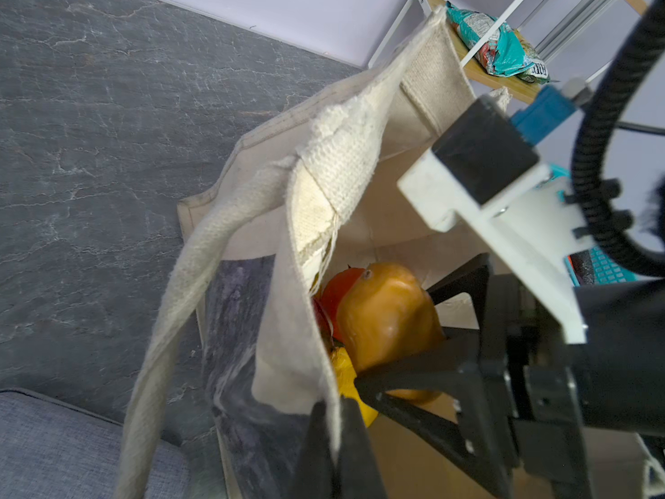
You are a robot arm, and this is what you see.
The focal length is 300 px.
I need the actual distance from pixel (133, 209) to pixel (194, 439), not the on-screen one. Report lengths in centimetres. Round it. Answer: 23
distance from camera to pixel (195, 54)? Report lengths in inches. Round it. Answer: 18
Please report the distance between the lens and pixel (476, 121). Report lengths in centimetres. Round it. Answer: 11
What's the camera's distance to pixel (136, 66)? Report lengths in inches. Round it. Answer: 16
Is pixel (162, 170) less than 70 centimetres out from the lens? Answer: yep
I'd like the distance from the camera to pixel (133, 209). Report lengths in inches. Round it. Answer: 13
